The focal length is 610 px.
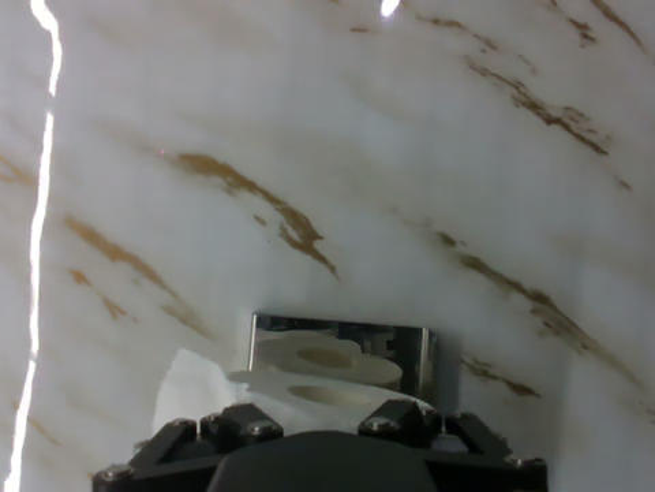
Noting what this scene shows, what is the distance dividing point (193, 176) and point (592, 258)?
0.725 ft

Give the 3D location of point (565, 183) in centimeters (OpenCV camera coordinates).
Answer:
(12.6, -3.3, 32.7)

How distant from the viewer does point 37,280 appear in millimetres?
353

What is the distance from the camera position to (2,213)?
0.35 m

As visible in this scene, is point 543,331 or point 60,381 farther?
point 60,381

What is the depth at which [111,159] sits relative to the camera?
349mm

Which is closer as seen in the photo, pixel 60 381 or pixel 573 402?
pixel 573 402

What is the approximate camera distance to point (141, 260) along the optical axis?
348 mm

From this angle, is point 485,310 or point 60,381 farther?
point 60,381

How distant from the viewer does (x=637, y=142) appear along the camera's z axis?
0.32m

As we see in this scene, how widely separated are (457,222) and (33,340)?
0.25 meters

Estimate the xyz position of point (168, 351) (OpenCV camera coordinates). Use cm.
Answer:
(-8.9, 5.9, 34.7)

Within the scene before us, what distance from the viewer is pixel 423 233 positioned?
0.33 m

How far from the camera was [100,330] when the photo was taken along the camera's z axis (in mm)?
350

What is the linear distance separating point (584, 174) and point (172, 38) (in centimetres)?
23.6

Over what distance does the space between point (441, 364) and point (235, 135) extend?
0.553ft

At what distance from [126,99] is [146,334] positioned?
132mm

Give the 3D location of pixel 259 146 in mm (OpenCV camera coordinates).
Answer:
(-37, -55, 342)

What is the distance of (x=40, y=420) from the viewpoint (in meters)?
0.35

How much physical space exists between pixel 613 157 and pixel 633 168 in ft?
0.04

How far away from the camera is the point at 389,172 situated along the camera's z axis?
0.34 metres
